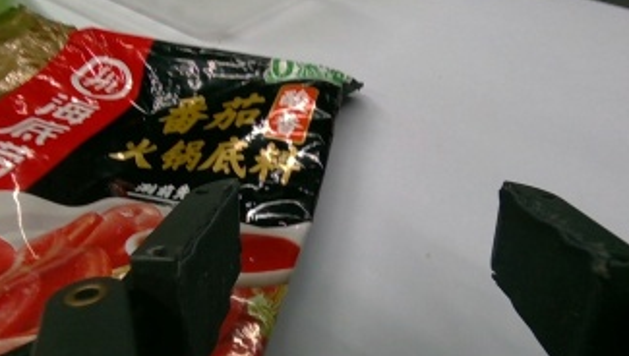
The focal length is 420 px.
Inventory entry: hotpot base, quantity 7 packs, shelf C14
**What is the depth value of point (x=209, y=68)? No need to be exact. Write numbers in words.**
Two hundred one millimetres.

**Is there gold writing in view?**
Yes, there are gold Chinese characters.

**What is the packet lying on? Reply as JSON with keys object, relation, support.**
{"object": "packet", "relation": "on", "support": "white surface"}

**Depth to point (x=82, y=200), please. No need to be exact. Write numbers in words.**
One hundred forty-eight millimetres.

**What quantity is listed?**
7 packs

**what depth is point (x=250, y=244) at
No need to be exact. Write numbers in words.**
One hundred thirty-six millimetres.

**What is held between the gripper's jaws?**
Nothing, the jaws are open

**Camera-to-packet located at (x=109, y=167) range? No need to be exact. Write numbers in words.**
One hundred sixty-four millimetres.

